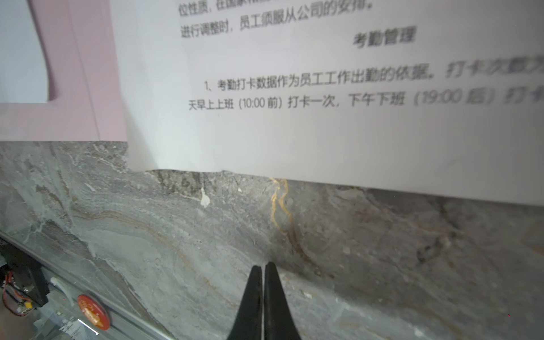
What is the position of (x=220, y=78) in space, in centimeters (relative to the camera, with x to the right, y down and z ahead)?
(-1.6, -3.5, 8.0)

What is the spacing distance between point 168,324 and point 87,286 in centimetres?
11.8

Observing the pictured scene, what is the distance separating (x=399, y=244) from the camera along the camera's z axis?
0.255 ft

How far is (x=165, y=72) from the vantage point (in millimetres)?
86

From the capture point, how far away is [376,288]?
0.285ft

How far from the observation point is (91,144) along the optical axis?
0.134 meters

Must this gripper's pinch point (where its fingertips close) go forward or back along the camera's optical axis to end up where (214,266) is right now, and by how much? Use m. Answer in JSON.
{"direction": "forward", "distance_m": 0.029}

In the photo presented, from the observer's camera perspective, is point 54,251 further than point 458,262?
Yes

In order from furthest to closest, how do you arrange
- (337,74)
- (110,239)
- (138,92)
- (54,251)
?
(54,251) → (110,239) → (138,92) → (337,74)

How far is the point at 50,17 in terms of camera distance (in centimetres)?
10.1

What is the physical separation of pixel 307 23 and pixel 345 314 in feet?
0.405

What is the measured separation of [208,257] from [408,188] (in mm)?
114

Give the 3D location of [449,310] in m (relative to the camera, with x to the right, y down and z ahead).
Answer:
(0.078, 0.055, 0.078)

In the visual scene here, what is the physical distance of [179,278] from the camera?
0.142 meters

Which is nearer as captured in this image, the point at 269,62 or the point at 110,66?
the point at 269,62

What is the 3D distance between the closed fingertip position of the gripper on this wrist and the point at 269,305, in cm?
2.7

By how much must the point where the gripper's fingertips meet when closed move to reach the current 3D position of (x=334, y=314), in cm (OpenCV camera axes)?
(4.1, 2.2, 0.5)

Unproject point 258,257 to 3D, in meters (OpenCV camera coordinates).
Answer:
(0.000, 0.048, 0.107)

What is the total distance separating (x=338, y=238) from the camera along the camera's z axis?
87mm

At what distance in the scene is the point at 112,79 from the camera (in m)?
0.099

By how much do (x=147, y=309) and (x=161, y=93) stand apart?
0.184m

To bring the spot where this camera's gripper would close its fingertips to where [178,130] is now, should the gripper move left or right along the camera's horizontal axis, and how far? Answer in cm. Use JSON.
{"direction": "left", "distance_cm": 4.0}

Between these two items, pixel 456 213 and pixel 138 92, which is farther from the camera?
pixel 138 92

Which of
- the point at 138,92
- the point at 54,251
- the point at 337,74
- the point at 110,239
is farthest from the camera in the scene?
the point at 54,251

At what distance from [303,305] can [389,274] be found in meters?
0.049

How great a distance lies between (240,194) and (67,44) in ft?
0.395

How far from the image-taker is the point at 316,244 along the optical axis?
0.092 meters
